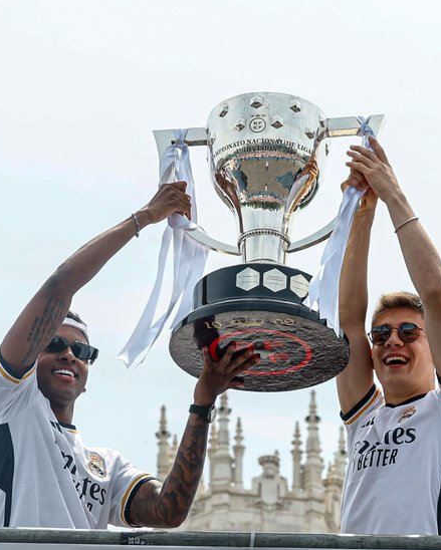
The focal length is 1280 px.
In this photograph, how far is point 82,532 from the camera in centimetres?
317

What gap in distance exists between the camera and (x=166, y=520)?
4.42 meters

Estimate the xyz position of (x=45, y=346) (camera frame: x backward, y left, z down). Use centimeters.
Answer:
(-423, 58, 24)

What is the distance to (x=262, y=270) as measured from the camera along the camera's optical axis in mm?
4078

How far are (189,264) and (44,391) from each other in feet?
2.35

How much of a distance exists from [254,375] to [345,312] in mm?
568

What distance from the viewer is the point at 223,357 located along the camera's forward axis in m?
4.28

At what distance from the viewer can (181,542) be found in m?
3.16

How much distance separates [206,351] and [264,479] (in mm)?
44975

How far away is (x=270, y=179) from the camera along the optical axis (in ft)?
14.9

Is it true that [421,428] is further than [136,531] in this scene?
Yes

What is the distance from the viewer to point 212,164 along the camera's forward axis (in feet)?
15.3

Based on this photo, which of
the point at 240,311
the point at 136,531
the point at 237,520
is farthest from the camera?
the point at 237,520

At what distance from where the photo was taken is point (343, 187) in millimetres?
4547

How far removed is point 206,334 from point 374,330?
69 centimetres

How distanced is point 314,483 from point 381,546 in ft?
154

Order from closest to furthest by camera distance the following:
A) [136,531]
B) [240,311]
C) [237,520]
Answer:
[136,531] < [240,311] < [237,520]

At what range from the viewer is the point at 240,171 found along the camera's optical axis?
4.56m

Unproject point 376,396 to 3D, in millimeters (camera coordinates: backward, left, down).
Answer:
(-4618, -563, 441)

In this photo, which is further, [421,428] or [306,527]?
[306,527]

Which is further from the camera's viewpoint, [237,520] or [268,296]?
[237,520]

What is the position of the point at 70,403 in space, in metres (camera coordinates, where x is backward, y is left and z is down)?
(-4.52, 0.53, 0.46)

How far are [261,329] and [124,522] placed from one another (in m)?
0.94
